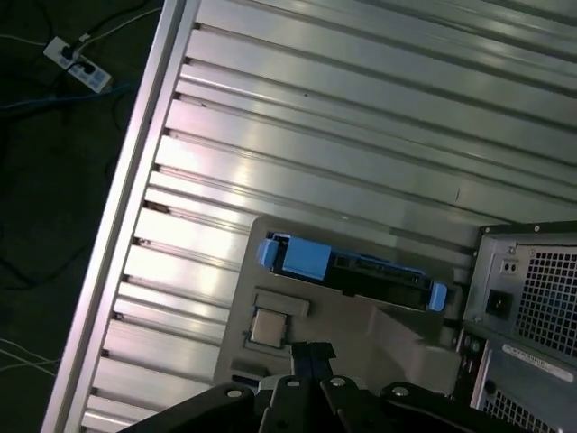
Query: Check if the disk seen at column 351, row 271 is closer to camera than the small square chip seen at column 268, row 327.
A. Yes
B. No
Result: A
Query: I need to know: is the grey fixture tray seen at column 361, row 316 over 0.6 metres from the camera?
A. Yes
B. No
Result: B
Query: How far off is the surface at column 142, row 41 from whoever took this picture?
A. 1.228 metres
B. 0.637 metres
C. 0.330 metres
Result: A
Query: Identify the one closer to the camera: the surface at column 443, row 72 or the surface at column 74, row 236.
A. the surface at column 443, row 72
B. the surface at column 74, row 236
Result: A
